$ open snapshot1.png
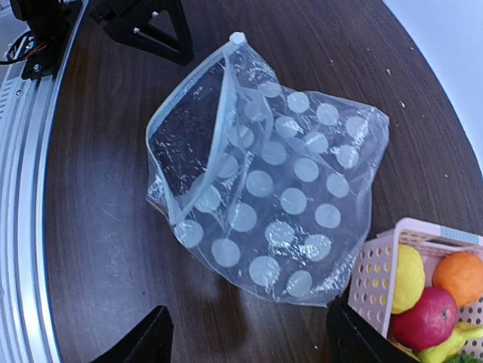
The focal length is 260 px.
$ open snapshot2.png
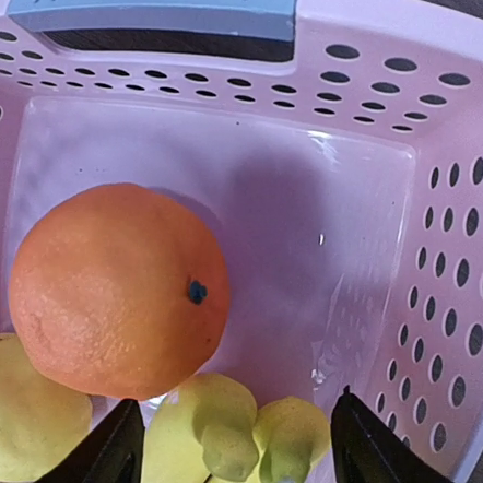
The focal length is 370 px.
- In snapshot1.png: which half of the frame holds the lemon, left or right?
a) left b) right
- b) right
